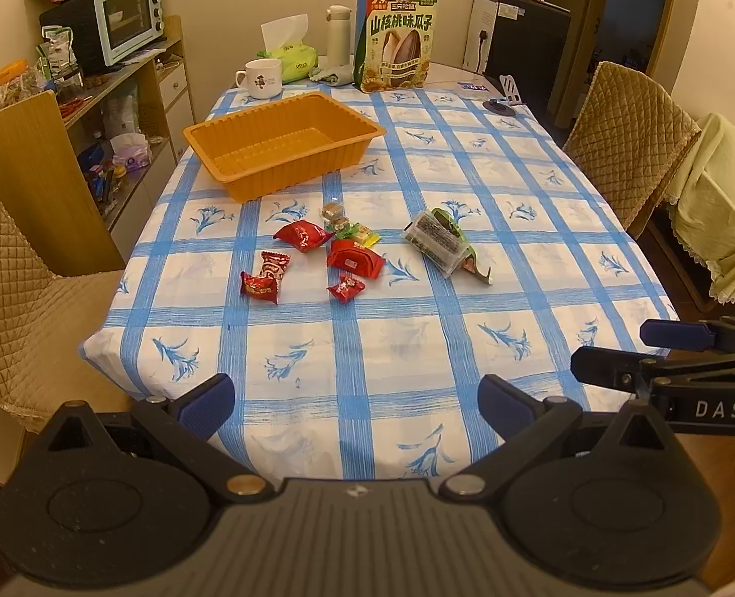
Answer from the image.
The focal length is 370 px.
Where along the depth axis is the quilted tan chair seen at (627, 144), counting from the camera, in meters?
0.87 meters.
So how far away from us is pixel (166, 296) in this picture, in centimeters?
40 centimeters.
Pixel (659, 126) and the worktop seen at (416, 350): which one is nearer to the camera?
The worktop seen at (416, 350).
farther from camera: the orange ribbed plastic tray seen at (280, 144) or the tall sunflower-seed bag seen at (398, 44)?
The tall sunflower-seed bag.
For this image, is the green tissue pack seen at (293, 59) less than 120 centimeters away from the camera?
Yes.
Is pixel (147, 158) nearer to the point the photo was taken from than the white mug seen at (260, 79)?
No.
